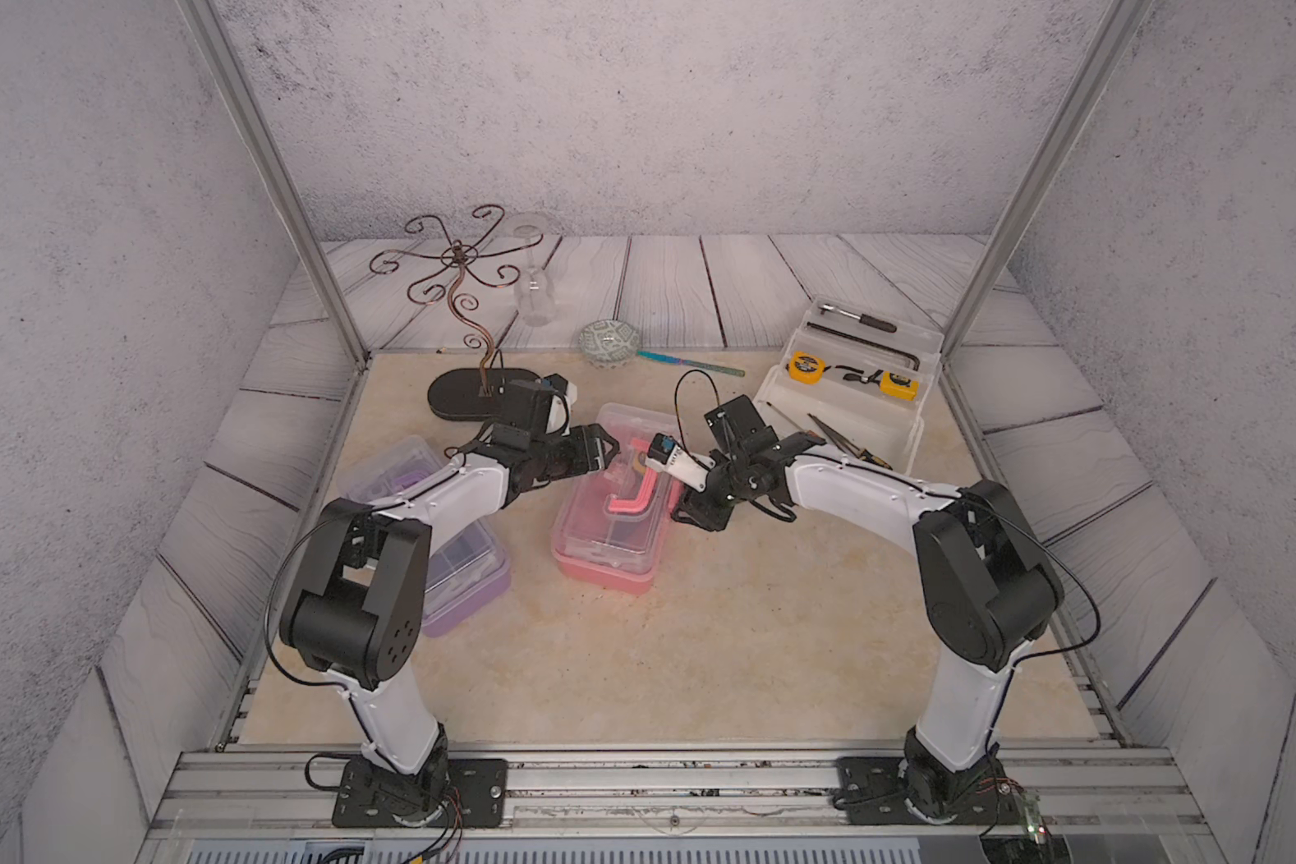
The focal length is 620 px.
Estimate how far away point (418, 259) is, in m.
0.93
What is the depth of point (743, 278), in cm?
115.1
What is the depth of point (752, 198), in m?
1.03
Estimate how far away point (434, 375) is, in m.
1.19
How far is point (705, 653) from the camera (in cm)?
86.4
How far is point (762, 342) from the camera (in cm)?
126.6
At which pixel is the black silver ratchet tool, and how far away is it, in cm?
(824, 307), 114.0 cm
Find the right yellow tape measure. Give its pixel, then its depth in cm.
(909, 392), 103.5 cm
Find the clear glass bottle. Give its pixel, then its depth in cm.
(535, 295), 106.4 cm
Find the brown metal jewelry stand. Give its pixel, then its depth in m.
(481, 391), 1.144 m
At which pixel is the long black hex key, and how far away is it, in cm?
(916, 360), 106.0 cm
